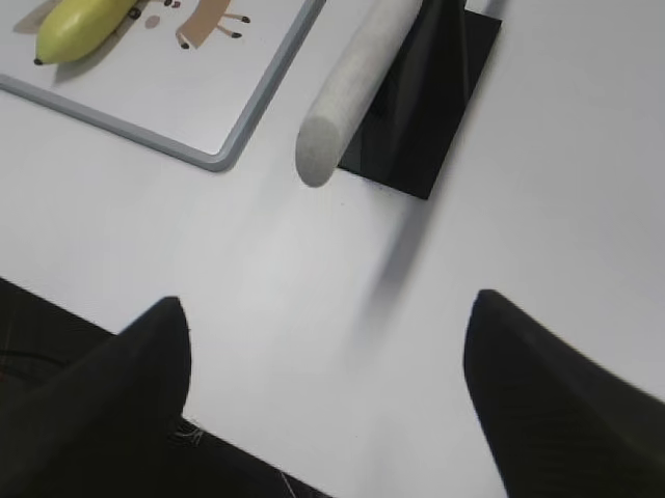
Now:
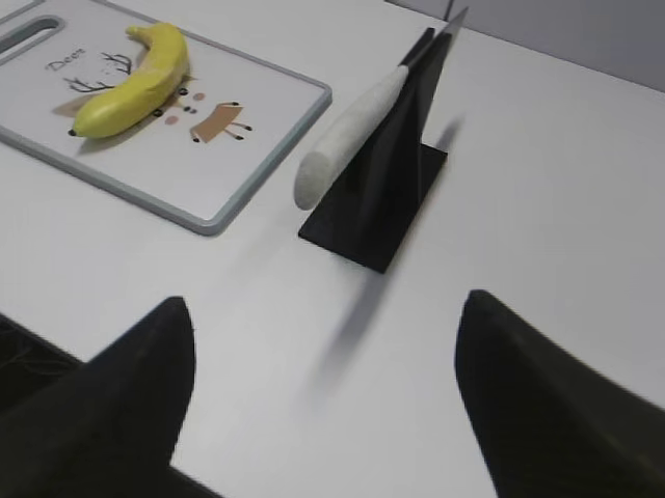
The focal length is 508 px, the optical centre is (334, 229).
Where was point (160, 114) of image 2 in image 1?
[138, 15]
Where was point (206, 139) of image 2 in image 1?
[196, 43]
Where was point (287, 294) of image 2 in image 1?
[315, 237]
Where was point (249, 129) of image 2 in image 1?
[247, 20]
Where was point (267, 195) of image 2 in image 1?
[279, 110]
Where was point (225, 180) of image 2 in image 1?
[227, 97]
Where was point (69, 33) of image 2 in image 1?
out of view
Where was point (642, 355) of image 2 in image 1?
out of view
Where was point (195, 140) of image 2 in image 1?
[184, 46]
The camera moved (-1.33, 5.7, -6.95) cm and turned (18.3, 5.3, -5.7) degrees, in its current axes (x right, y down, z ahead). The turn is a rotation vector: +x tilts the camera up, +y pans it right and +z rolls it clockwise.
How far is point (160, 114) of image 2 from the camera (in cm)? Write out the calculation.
Match in image 1: (138, 15)
Lens distortion: small
Corrected for the turn = (138, 15) rotated by (-18.3, -5.3, 5.7) degrees = (114, 165)
Disparity in y = 165 − 114 = 51 px
Pixels from centre = 165 − 229 = -64 px
Depth = (focal length × move down − pixels from centre × move ahead) / disparity = (508 × 5.7 − (-64) × (-6.95)) / 51 = (2895.6 − 444.8) / 51 = 2450.8 / 51 = 48.1 cm
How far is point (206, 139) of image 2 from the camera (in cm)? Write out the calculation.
Match in image 1: (196, 43)
Lens distortion: small
Corrected for the turn = (196, 43) rotated by (-18.3, -5.3, 5.7) degrees = (166, 196)
Disparity in y = 196 − 139 = 57 px
Pixels from centre = 196 − 229 = -33 px
Depth = (focal length × move down − pixels from centre × move ahead) / disparity = (508 × 5.7 − (-33) × (-6.95)) / 57 = (2895.6 − 229.35) / 57 = 2666.25 / 57 = 46.8 cm
